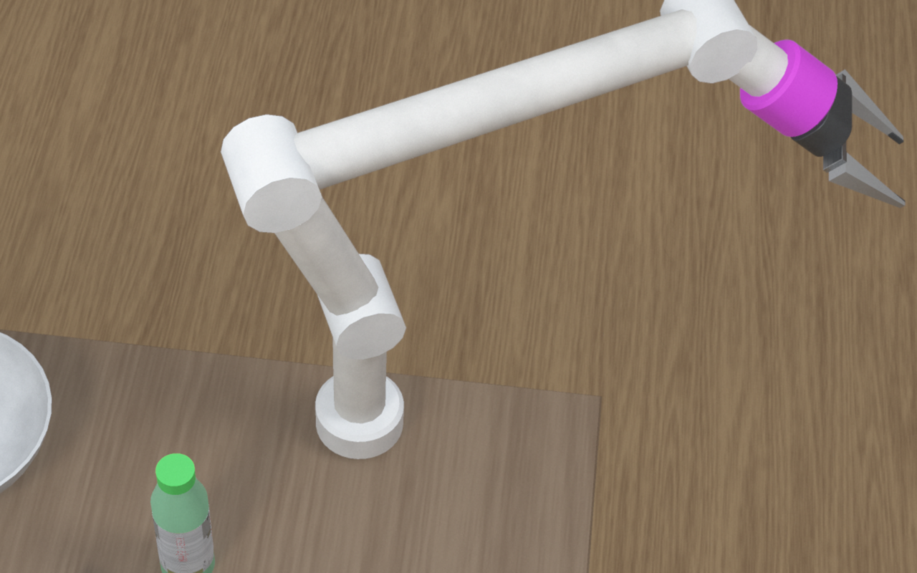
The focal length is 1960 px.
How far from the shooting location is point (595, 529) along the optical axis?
8.528 feet

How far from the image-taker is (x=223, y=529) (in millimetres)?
1660

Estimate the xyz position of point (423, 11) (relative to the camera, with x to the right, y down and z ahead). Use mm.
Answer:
(-56, -446, 3187)

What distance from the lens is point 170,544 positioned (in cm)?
157.4

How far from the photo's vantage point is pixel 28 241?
9.387 feet

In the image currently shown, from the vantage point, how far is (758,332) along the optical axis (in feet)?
9.22

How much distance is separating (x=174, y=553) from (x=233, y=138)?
364 millimetres

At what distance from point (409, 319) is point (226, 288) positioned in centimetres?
26.9

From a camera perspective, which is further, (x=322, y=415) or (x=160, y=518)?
(x=322, y=415)

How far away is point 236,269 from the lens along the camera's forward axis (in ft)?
9.33

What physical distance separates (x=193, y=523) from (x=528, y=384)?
1.23 m

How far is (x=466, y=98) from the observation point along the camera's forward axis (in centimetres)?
147.7

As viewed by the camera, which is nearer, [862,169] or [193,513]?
[193,513]

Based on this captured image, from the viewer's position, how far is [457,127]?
1474 mm

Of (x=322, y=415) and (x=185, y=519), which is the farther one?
(x=322, y=415)

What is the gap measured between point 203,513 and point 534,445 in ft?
1.05

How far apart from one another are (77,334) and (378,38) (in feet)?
2.39

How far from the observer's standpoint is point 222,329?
9.112ft

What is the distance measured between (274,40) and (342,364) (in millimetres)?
1584

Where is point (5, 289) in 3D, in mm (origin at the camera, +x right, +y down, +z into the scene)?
(-647, 4, 2806)

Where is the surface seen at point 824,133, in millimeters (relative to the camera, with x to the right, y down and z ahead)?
(303, -127, 1624)
